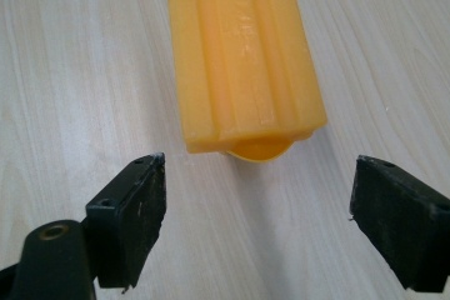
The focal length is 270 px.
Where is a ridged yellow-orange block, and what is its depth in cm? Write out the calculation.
Location: (251, 108)
Edge pixels: (178, 84), (314, 70)
Apparent span = √((314 - 178)² + (84 - 70)²) = 137 px
True span ≈ 7.1 cm
Distance from the camera = focal length · true span / apparent span = 270 · 7.1 / 137 = 14.0 cm
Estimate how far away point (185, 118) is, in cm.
13.0
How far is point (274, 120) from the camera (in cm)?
13.2
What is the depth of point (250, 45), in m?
0.140
